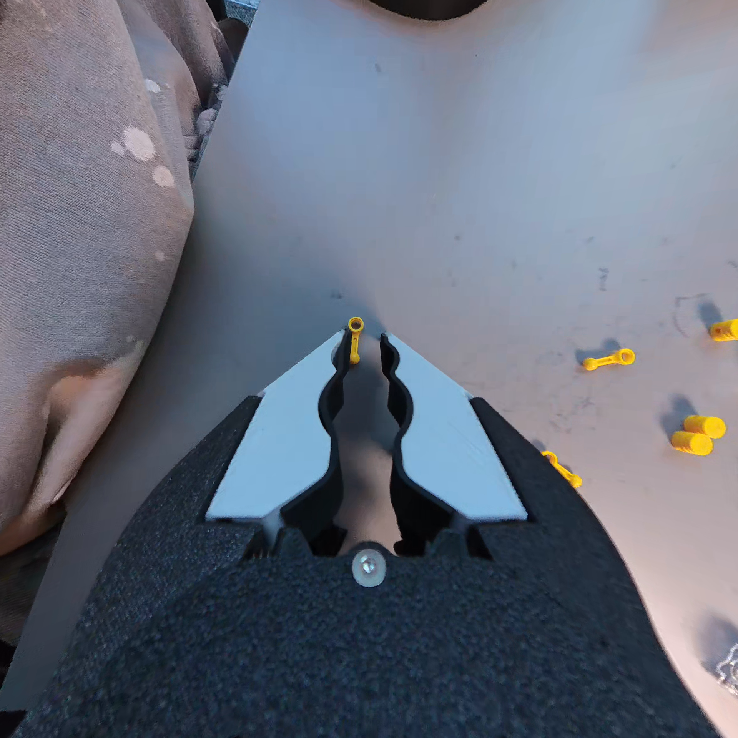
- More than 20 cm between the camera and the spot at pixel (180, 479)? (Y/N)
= N.
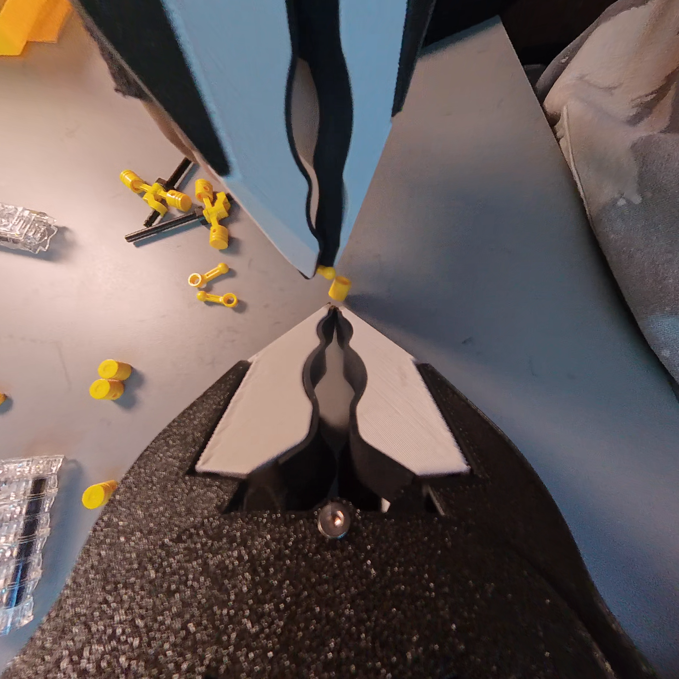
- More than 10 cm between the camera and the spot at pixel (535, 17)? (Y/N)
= Y.
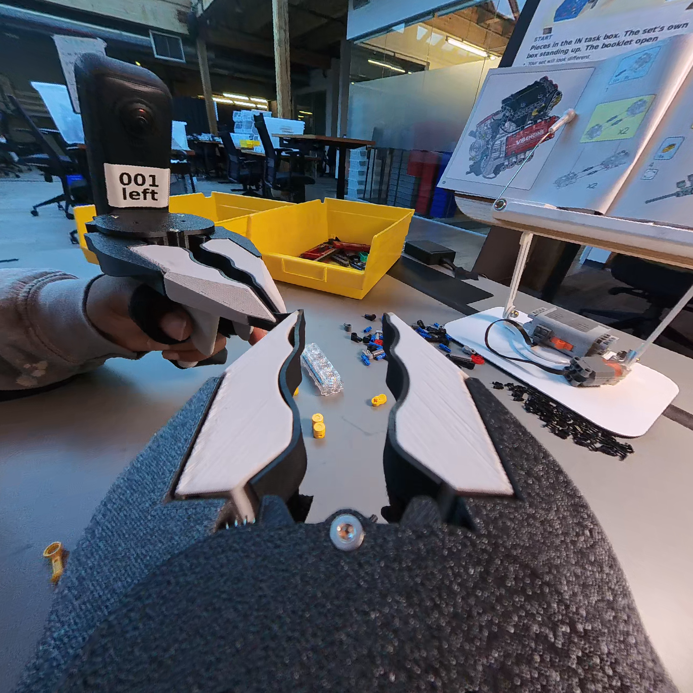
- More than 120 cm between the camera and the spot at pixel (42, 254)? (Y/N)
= N.
